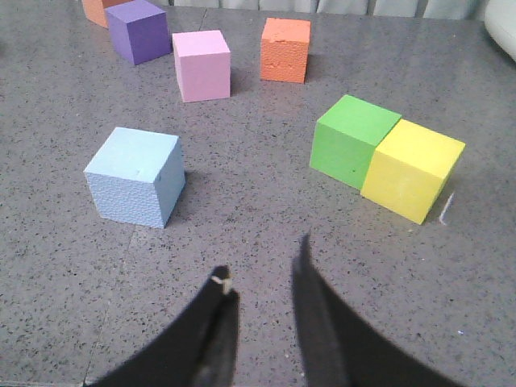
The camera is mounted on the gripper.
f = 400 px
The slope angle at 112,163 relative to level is 1°.
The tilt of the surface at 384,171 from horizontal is 90°.
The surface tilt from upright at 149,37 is 0°.
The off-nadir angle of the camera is 44°.
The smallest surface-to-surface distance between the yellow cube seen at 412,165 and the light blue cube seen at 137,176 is 17 cm.
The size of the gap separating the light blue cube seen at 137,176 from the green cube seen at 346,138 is 13 cm.
